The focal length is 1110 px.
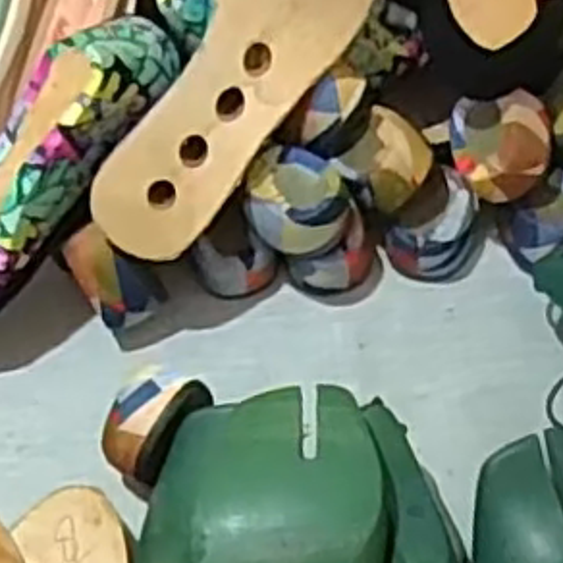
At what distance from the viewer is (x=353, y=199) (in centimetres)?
63.5

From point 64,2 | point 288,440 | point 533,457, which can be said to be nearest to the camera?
point 288,440

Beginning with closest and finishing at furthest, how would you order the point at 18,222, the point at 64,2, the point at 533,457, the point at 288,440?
1. the point at 288,440
2. the point at 533,457
3. the point at 18,222
4. the point at 64,2

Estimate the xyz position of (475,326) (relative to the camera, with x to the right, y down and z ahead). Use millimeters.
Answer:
(111, 26, 635)

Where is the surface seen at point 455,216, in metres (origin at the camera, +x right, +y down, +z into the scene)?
(0.101, -0.037, 0.645)

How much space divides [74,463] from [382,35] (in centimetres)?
30.7

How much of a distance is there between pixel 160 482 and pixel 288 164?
0.19m

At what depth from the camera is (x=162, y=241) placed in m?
0.61

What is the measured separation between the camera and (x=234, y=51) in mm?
613

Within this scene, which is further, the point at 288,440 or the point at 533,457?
the point at 533,457

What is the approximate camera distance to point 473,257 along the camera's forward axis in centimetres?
66.2

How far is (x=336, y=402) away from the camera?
0.52 m

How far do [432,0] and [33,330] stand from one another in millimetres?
295

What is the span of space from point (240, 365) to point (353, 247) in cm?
9.4

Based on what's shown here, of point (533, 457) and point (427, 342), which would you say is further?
point (427, 342)

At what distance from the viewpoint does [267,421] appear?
508 mm

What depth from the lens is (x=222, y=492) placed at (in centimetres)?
47.6

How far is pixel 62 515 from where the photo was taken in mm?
565

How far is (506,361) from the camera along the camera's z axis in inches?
24.42

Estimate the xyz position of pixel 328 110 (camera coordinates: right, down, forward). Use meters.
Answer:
(0.026, -0.094, 0.631)

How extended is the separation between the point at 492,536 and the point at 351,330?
15.6 centimetres

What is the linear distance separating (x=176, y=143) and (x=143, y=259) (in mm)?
64
